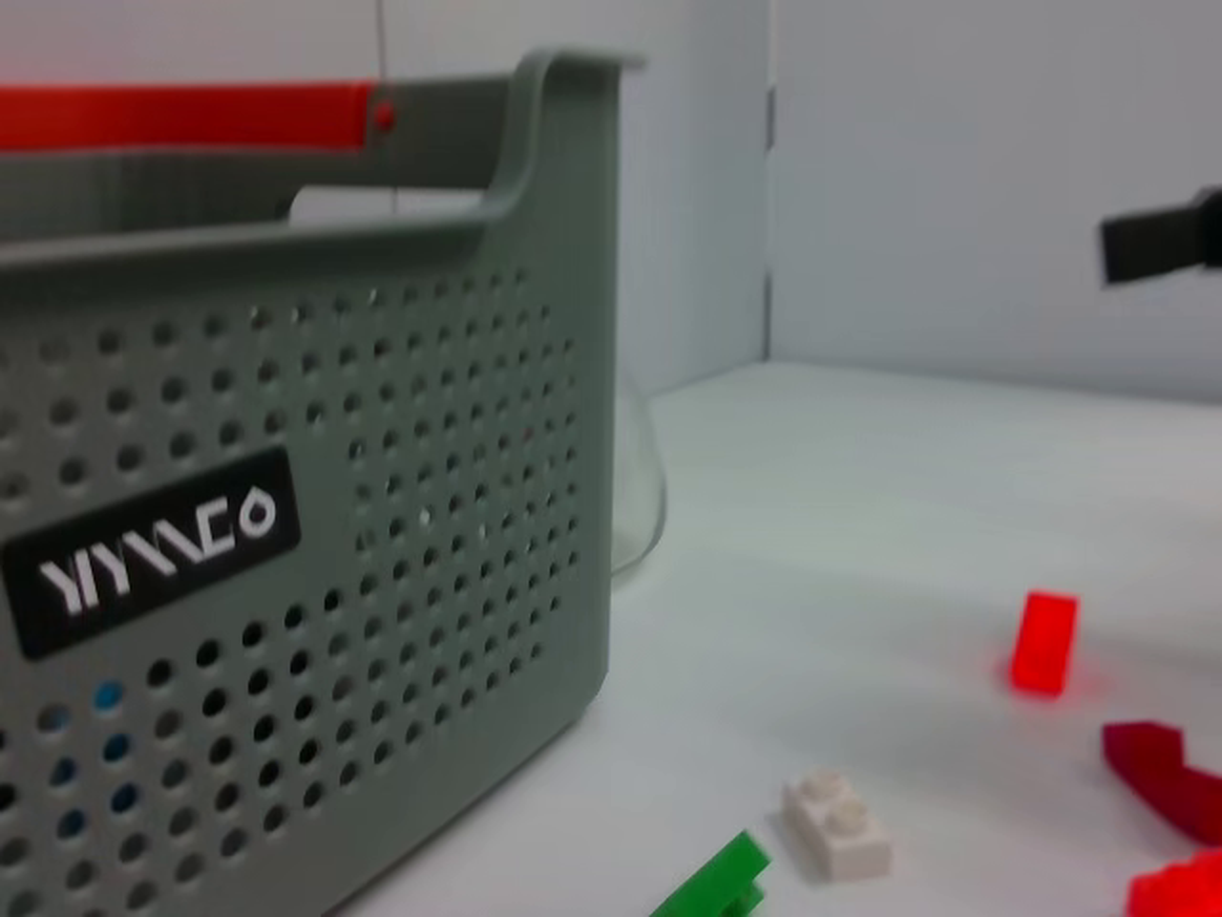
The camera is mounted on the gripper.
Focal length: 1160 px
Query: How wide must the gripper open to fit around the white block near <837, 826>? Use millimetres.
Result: roughly 18 mm
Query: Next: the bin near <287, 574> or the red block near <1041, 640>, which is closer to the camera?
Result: the bin
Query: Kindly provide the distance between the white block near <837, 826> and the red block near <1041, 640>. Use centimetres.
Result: roughly 12.8 cm
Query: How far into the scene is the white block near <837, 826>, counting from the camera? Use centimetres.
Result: roughly 28.4 cm
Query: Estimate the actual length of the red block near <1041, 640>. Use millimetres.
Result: roughly 33 mm
